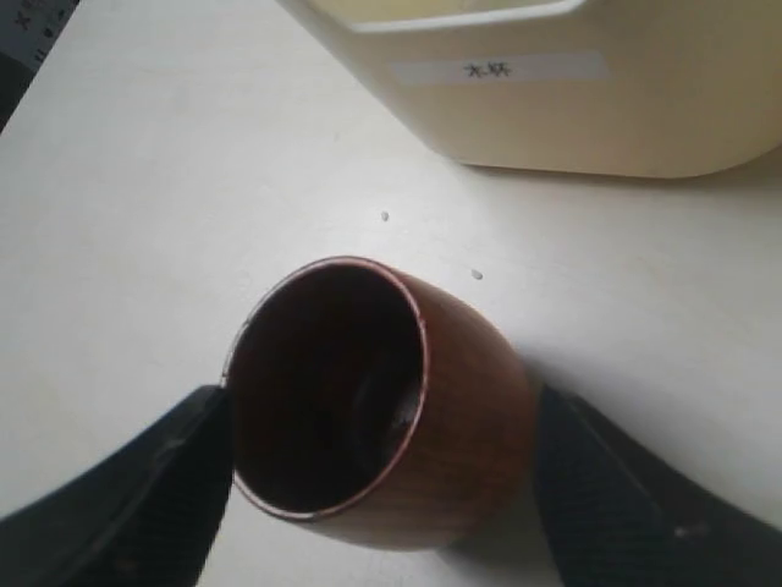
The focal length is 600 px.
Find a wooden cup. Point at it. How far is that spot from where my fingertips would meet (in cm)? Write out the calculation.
Where the fingertips would meet: pixel (386, 427), depth ≈ 12.0 cm
Wooden cup: pixel (384, 404), depth ≈ 20.9 cm
Forward = object depth - fingertip depth = 20.9 - 12.0 = 8.9 cm
Right of the fingertips ≈ -0.1 cm
Down from the fingertips ≈ 1.5 cm
Distance = √(forward² + right² + down²) = √(8.9² + (-0.1)² + 1.5²) = 9.0 cm
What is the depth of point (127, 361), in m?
0.326
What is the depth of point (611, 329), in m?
0.195
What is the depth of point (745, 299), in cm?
17.7
